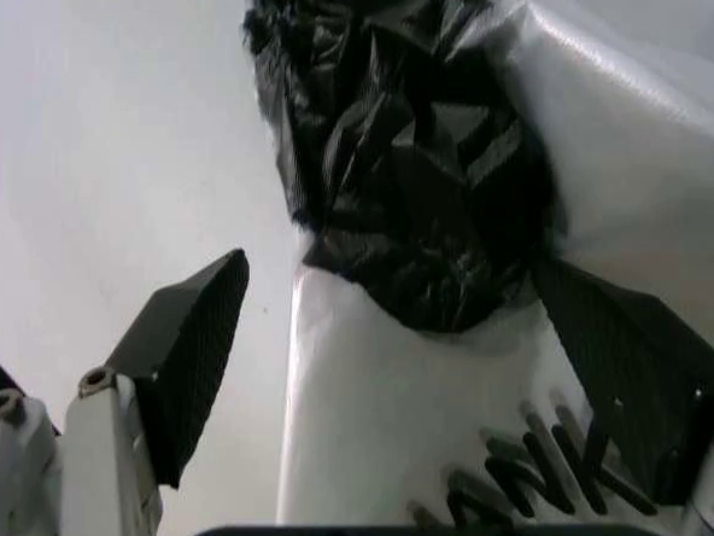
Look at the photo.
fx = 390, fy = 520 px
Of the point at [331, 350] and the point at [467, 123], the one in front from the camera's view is the point at [467, 123].
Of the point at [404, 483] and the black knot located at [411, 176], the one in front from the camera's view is the black knot located at [411, 176].
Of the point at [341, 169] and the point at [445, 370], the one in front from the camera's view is the point at [341, 169].
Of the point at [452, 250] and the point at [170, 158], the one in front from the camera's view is the point at [452, 250].
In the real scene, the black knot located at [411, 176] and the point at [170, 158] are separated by 14.8 centimeters, point to point.
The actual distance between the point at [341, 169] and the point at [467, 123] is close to 3.7 centimeters.
